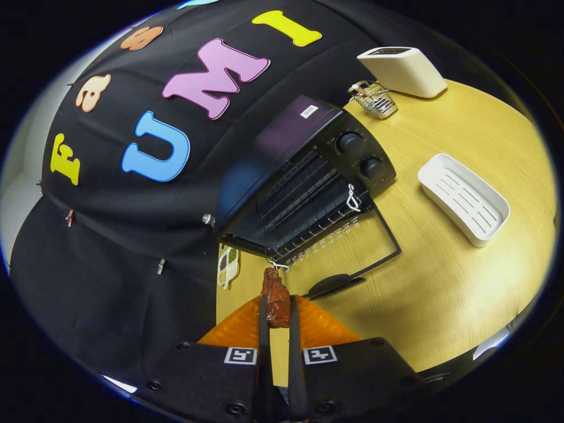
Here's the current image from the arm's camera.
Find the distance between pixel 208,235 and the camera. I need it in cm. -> 95.7 centimetres
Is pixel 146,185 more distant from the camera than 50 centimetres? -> yes
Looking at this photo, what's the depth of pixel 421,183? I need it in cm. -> 23.1 centimetres
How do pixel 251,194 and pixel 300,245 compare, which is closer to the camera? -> pixel 251,194
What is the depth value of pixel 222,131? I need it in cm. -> 68.7 centimetres
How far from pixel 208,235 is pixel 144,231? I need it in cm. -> 37.4 centimetres
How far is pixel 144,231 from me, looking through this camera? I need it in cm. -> 84.5 centimetres
